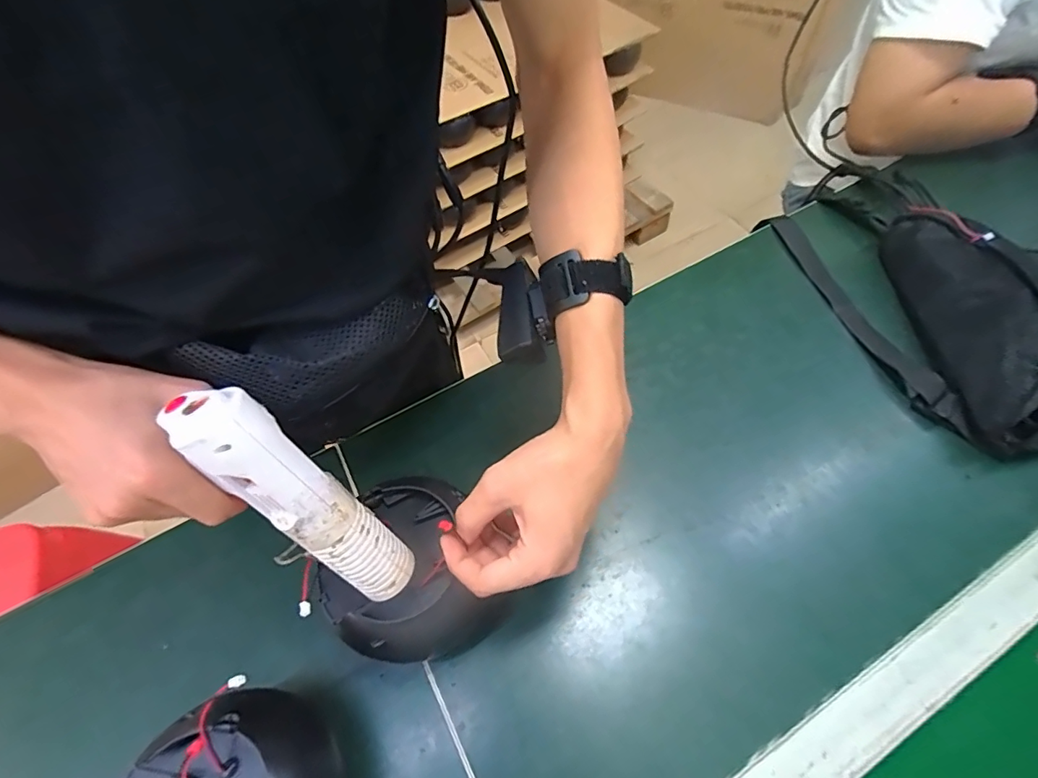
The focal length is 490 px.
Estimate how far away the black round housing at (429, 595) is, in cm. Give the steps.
Edges: (378, 484), (455, 655)
Physical size ~ 14.7 cm
Size in the image = sqrt((455 - 378)**2 + (655 - 484)**2) = 188 px
Distance = focal length * physical size / size in the image = 490 * 14.7 / 188 = 38.3 cm
